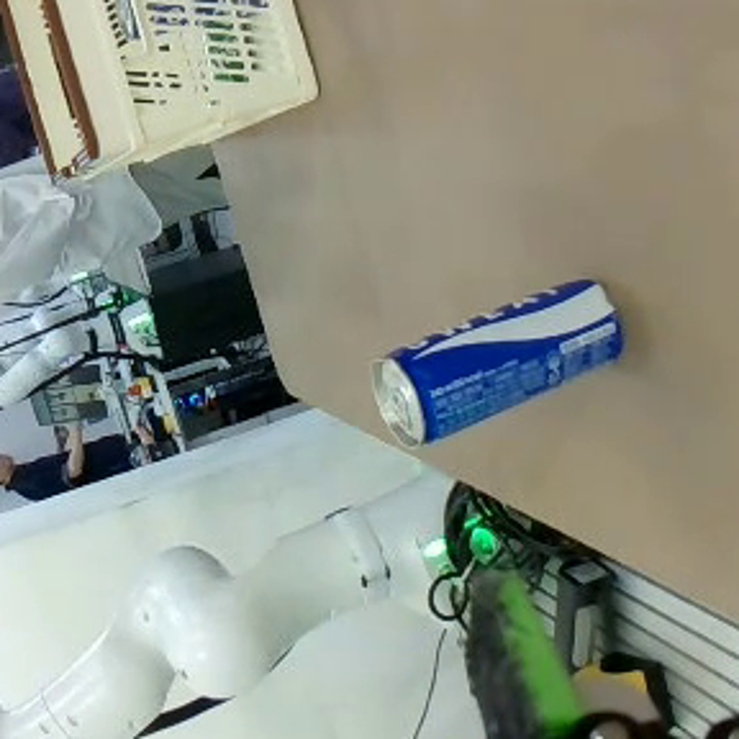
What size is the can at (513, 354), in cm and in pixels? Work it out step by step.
Physical size ≈ 14.0 cm
Edges: (380, 410), (615, 313)
Size in pixels = √((615 - 380)² + (410 - 313)²) = 254 px
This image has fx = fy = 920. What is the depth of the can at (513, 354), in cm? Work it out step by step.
Depth = focal length × physical size / size in pixels = 920 × 14.0 / 254 = 50.7 cm
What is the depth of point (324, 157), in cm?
81.1
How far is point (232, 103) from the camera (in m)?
0.743
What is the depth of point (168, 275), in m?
3.461
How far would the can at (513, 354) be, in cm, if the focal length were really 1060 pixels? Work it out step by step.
Depth = focal length × physical size / size in pixels = 1060 × 14.0 / 254 = 58.4 cm
